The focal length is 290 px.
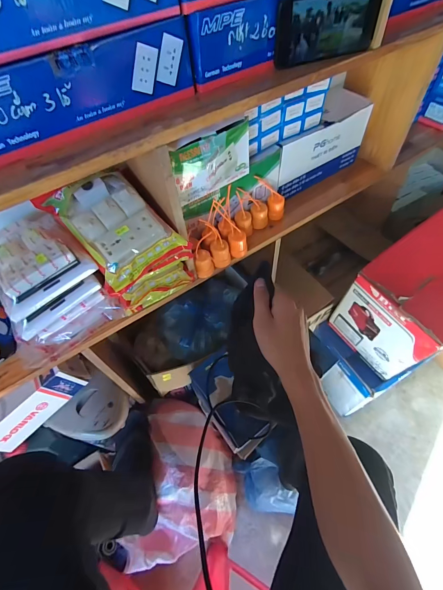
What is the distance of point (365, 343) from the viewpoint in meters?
0.802

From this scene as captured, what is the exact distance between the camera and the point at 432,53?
0.568 m

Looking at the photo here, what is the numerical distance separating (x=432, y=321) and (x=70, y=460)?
1.018 meters

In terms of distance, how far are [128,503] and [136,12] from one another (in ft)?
2.631

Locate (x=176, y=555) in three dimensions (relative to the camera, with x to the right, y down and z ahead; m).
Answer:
(-0.119, 0.687, 0.748)

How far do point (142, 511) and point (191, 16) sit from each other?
35.12 inches

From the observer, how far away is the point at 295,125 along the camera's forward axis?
599 mm

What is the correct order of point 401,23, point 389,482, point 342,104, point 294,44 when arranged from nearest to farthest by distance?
point 389,482, point 294,44, point 401,23, point 342,104

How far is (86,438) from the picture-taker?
73.2 centimetres

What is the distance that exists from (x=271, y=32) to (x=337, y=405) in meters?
1.041

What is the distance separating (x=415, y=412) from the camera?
107.1cm

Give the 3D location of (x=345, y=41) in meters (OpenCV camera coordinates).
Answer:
(0.194, -0.398, 0.454)

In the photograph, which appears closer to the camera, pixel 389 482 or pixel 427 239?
pixel 389 482

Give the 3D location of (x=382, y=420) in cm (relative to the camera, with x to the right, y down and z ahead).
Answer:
(57.1, 44.6, 101.9)

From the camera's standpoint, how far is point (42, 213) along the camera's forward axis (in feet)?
1.695

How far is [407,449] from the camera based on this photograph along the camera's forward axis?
969mm

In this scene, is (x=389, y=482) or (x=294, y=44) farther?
(x=294, y=44)

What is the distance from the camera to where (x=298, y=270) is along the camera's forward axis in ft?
3.047

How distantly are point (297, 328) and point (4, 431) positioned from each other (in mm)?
680

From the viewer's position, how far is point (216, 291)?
825 mm

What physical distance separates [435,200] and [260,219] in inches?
36.80

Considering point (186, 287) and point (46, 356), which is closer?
point (46, 356)

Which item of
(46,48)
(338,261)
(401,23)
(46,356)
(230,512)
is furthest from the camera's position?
(338,261)
